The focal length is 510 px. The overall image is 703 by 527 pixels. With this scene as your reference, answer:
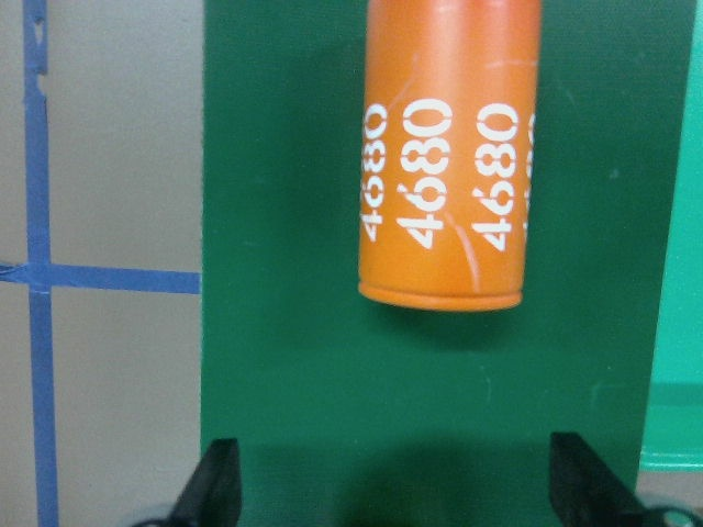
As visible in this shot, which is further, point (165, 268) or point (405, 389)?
point (165, 268)

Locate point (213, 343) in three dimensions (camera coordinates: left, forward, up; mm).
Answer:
(45, 163, -25)

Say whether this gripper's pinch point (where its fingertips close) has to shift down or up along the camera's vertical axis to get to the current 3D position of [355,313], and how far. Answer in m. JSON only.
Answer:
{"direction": "up", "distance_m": 0.042}

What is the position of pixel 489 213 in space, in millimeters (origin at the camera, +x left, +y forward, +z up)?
(-32, 121, 12)

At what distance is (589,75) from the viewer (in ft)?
0.508

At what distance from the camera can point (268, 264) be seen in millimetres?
160

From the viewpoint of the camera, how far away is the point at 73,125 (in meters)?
0.223

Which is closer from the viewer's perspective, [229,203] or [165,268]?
[229,203]

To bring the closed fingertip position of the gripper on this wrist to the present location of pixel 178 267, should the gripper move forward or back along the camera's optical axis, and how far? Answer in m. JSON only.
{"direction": "forward", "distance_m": 0.072}

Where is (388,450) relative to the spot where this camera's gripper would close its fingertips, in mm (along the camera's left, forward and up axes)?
(0, 9, -4)

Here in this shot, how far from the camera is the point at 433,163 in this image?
4.69 inches

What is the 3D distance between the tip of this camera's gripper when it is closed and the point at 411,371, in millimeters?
24

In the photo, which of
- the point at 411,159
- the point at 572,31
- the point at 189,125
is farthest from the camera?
the point at 189,125

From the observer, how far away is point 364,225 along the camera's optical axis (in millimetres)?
133

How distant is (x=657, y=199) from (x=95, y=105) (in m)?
0.223

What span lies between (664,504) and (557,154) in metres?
0.203

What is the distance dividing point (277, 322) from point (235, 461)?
0.141ft

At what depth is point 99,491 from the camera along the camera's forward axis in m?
0.246

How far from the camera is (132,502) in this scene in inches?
9.72

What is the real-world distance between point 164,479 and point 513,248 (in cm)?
20.7

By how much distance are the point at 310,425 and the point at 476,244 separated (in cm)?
8.6

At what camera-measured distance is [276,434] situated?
0.168 metres

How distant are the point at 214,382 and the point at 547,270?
112 millimetres

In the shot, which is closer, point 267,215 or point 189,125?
point 267,215

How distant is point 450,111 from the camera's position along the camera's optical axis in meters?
0.117

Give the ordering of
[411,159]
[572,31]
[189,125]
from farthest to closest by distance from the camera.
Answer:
[189,125], [572,31], [411,159]

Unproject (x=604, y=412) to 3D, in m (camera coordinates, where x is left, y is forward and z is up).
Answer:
(-0.082, 0.167, -0.049)
